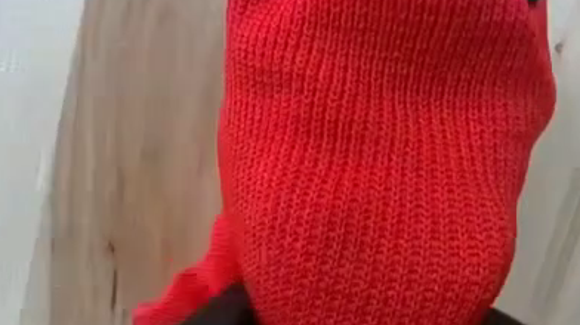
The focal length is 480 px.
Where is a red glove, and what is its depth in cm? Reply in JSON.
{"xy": [388, 176], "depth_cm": 6.6}
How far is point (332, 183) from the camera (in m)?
0.07
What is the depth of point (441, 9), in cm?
6.2
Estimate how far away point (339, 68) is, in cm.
6.5
